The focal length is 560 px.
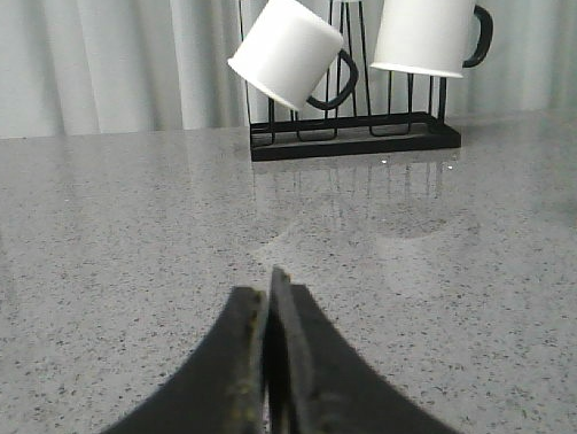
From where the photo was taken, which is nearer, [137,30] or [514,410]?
[514,410]

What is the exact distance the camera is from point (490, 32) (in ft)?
1.927

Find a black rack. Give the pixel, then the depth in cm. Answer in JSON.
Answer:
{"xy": [358, 132], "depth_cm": 70.6}

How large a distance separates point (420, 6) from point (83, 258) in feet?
1.232

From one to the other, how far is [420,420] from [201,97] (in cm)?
72.7

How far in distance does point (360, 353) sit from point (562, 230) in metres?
0.207

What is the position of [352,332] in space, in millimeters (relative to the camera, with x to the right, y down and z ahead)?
(33, 60, 297)

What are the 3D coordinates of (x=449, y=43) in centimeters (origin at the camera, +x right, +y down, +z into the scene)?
(15.3, -16.6, 54.0)

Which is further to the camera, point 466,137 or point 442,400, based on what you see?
point 466,137

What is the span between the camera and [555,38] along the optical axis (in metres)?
0.742

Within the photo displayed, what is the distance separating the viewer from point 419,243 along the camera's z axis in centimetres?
39.2

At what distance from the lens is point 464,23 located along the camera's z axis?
0.541 metres

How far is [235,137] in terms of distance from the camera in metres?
0.718

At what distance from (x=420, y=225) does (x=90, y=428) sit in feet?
0.885

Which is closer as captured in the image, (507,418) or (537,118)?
(507,418)

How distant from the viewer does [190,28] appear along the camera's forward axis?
2.362 feet

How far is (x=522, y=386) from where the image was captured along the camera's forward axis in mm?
254

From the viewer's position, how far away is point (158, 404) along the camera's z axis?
0.237 ft
